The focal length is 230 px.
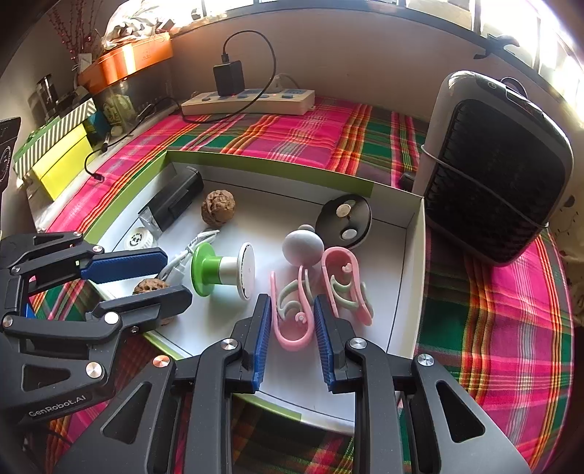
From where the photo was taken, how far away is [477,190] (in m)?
0.106

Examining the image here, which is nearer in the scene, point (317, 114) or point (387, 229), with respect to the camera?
point (387, 229)

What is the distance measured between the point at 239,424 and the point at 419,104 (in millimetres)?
485

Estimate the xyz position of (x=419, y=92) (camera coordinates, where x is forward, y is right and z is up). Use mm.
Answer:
(280, 229, 270)

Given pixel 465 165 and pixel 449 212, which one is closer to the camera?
pixel 465 165

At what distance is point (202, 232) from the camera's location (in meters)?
0.169

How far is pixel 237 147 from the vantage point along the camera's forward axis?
245mm

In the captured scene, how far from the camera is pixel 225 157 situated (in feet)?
0.574

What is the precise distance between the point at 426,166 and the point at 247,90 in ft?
1.201

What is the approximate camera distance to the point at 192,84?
1.353 ft

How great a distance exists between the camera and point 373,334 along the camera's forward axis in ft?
0.386

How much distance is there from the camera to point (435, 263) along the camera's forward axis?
14.3 centimetres

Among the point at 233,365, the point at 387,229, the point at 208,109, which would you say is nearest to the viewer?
the point at 233,365

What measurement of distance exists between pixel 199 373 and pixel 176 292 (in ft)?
0.176

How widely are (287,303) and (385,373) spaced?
6.9cm

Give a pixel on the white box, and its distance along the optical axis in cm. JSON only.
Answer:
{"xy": [416, 274], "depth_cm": 10.9}

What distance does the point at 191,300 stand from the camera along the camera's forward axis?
0.112m

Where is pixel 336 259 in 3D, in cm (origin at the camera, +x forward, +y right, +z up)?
(13.2, 2.7, -0.9)

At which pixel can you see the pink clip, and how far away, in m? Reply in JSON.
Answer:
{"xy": [288, 345], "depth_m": 0.104}
